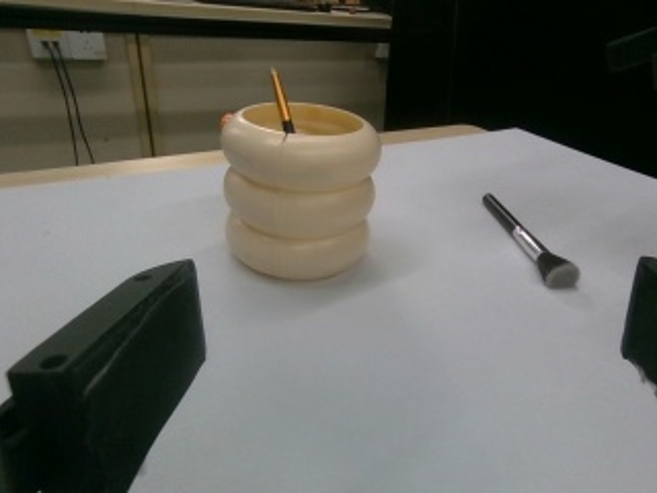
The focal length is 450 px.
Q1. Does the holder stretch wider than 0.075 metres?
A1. Yes

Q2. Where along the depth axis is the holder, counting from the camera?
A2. 0.264 metres

